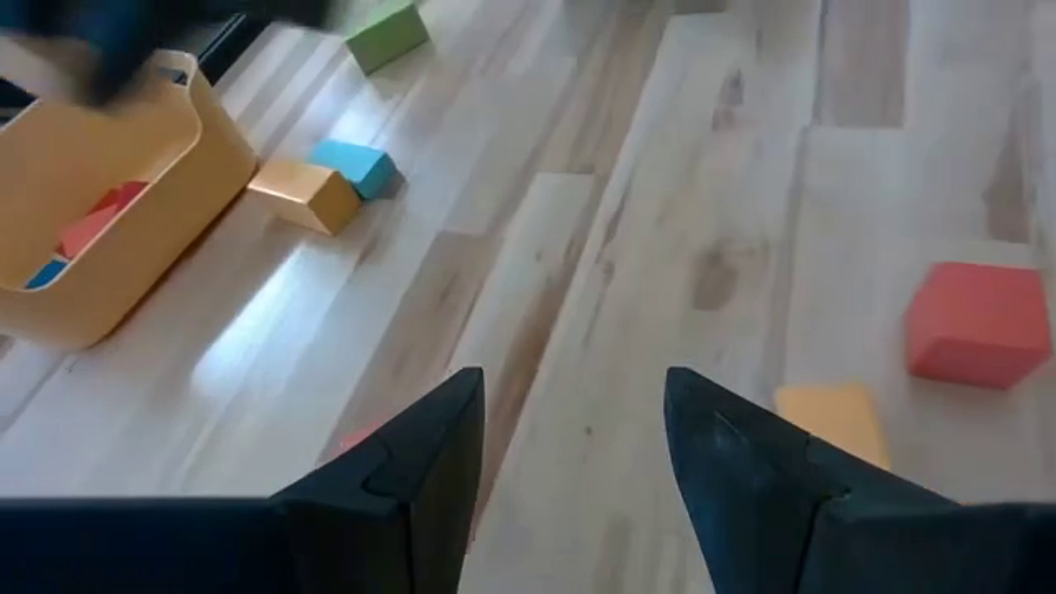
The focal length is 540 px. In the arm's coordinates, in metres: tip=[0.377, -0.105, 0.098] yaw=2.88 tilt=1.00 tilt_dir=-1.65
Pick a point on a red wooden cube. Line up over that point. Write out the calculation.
Red wooden cube: at (977, 322)
Going straight down, the gripper lands at: (641, 521)
Error right in the picture ~ 0.115 m
Error up in the picture ~ 0.044 m
Picture right, in the arm's axes = (cos(yaw), sin(yaw)) = (cos(2.88), sin(2.88)) = (-0.966, 0.259)
Picture up, in the arm's axes = (-sin(yaw), cos(yaw)) = (-0.259, -0.966)
Move = error right * picture right + error up * picture up = 0.115 * (-0.966, 0.259) + 0.044 * (-0.259, -0.966) = (-0.122, -0.013) m
New position = tip + move = (0.377, -0.105) + (-0.122, -0.013) = (0.255, -0.118) m
Distance to move = sqrt((-0.122)**2 + (-0.013)**2) = 0.123 m
Lined up to begin with (within 0.02 m)? 0.123 >= 0.02, so no
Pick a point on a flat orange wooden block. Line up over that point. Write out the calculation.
Flat orange wooden block: at (834, 418)
Going straight down, the gripper lands at: (641, 521)
Error right in the picture ~ 0.069 m
Error up in the picture ~ 0.025 m
Picture right, in the arm's axes = (cos(yaw), sin(yaw)) = (cos(2.88), sin(2.88)) = (-0.966, 0.259)
Picture up, in the arm's axes = (-sin(yaw), cos(yaw)) = (-0.259, -0.966)
Move = error right * picture right + error up * picture up = 0.069 * (-0.966, 0.259) + 0.025 * (-0.259, -0.966) = (-0.073, -0.006) m
New position = tip + move = (0.377, -0.105) + (-0.073, -0.006) = (0.304, -0.111) m
Distance to move = sqrt((-0.073)**2 + (-0.006)**2) = 0.073 m
Lined up to begin with (within 0.02 m)? 0.073 >= 0.02, so no
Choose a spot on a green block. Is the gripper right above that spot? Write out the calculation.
Green block: at (385, 33)
Going straight down, the gripper lands at: (641, 521)
Error right in the picture ~ -0.150 m
Error up in the picture ~ 0.354 m
Picture right, in the arm's axes = (cos(yaw), sin(yaw)) = (cos(2.88), sin(2.88)) = (-0.966, 0.259)
Picture up, in the arm's axes = (-sin(yaw), cos(yaw)) = (-0.259, -0.966)
Move = error right * picture right + error up * picture up = -0.150 * (-0.966, 0.259) + 0.354 * (-0.259, -0.966) = (0.053, -0.381) m
New position = tip + move = (0.377, -0.105) + (0.053, -0.381) = (0.430, -0.486) m
Distance to move = sqrt(0.053**2 + (-0.381)**2) = 0.385 m
Lined up (within 0.02 m)? 0.385 >= 0.02, so no
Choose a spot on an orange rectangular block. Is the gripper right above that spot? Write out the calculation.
Orange rectangular block: at (306, 192)
Going straight down, the gripper lands at: (641, 521)
Error right in the picture ~ -0.168 m
Error up in the picture ~ 0.183 m
Picture right, in the arm's axes = (cos(yaw), sin(yaw)) = (cos(2.88), sin(2.88)) = (-0.966, 0.259)
Picture up, in the arm's axes = (-sin(yaw), cos(yaw)) = (-0.259, -0.966)
Move = error right * picture right + error up * picture up = -0.168 * (-0.966, 0.259) + 0.183 * (-0.259, -0.966) = (0.115, -0.220) m
New position = tip + move = (0.377, -0.105) + (0.115, -0.220) = (0.492, -0.325) m
Distance to move = sqrt(0.115**2 + (-0.220)**2) = 0.248 m
Lined up (within 0.02 m)? 0.248 >= 0.02, so no
